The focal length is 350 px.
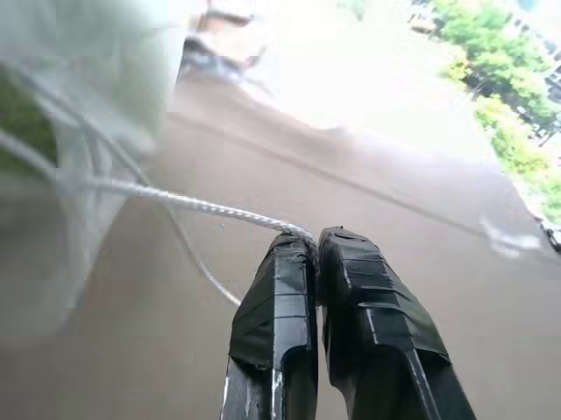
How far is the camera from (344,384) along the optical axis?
0.067 m

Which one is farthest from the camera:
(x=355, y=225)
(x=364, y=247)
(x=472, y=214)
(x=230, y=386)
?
(x=472, y=214)

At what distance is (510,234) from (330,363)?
363 millimetres

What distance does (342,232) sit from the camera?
85mm

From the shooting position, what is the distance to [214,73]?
30.7 cm

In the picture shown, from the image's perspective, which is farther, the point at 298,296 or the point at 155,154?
the point at 155,154

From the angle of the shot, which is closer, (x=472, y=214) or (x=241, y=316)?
(x=241, y=316)

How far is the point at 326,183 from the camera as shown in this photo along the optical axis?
0.278 meters

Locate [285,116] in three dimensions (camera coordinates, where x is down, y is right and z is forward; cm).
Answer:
(-8.6, 0.8, 31.4)

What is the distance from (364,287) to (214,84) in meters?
0.276

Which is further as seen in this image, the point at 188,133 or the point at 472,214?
the point at 472,214

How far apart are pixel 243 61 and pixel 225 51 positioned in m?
0.018

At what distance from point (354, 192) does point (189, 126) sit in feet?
0.457

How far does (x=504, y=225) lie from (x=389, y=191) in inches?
5.95

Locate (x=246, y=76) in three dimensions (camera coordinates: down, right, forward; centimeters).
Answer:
(-12.2, -2.7, 31.2)

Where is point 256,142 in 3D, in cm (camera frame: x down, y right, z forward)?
(-5.5, -1.6, 27.4)

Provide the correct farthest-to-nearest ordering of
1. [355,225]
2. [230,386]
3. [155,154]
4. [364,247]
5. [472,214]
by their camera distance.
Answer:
[472,214] > [355,225] > [155,154] > [364,247] > [230,386]

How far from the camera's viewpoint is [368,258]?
0.242 ft

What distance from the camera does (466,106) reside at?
588 mm

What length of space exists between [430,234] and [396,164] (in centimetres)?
8.6

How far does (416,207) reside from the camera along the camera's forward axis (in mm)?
311

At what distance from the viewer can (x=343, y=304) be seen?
0.215ft

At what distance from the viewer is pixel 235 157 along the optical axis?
251 millimetres
